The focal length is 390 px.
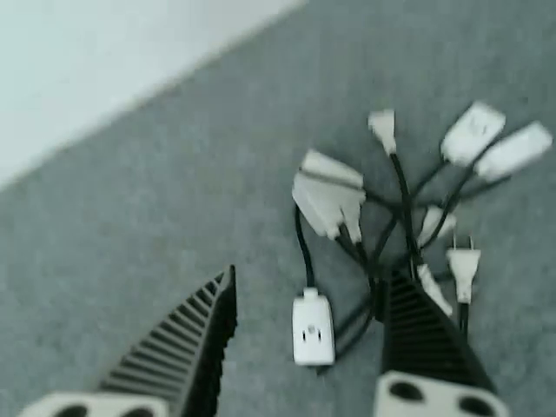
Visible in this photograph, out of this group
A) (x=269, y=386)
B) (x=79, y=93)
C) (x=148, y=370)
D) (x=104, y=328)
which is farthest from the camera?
(x=79, y=93)

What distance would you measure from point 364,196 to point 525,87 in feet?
0.579

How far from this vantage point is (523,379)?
0.927ft

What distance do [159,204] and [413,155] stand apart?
0.810 feet

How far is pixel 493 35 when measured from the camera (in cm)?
38.0

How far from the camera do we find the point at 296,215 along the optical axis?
0.357 meters

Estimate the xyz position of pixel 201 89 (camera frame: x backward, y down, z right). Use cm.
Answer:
(-43.0, -13.1, -8.2)

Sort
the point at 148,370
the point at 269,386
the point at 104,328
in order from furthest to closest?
the point at 104,328
the point at 269,386
the point at 148,370

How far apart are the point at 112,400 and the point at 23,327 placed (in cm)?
37.7

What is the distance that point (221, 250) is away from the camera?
0.361 metres

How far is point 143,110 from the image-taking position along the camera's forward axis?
1.431 feet

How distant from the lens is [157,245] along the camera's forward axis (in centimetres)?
37.6

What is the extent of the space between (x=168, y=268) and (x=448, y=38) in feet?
1.157

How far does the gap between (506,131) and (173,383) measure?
14.22 inches

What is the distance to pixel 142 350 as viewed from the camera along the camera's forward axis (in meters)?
0.090

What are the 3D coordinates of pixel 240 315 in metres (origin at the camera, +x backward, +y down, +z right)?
(-0.338, 0.092, -0.031)

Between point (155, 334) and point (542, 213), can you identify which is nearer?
point (155, 334)

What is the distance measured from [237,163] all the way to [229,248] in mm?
86

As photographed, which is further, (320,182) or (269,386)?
(320,182)

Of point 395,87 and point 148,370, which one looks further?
point 395,87

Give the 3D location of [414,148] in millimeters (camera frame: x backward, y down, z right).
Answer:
(-357, -55, 126)

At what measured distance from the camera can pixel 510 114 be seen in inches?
13.74

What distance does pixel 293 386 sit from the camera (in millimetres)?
312
